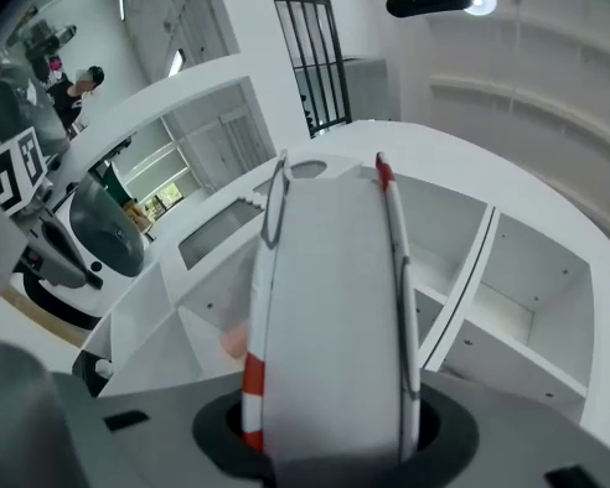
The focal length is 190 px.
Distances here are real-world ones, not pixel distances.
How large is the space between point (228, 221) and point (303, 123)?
170.0 cm

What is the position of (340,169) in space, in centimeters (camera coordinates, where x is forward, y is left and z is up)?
(55.0, -10.2, 22.9)

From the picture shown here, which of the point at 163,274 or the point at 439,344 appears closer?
the point at 439,344

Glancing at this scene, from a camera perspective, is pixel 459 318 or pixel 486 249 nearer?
pixel 459 318

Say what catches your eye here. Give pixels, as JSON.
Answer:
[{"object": "book", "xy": [329, 317]}]

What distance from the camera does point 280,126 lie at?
165.7 cm

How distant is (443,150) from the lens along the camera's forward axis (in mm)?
1096

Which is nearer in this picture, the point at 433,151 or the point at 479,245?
the point at 479,245

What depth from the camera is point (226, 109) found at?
6.642ft

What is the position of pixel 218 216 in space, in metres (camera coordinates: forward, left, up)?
(0.564, 0.263, 0.088)

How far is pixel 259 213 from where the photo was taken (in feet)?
1.61

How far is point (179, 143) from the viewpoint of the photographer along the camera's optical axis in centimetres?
477.0

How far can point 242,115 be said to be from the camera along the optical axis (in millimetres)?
1860

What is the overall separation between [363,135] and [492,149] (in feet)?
10.57

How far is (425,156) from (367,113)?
2.92 meters

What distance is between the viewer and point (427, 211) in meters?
0.47

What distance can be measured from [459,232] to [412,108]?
366.1cm

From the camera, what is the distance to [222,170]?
3797 mm
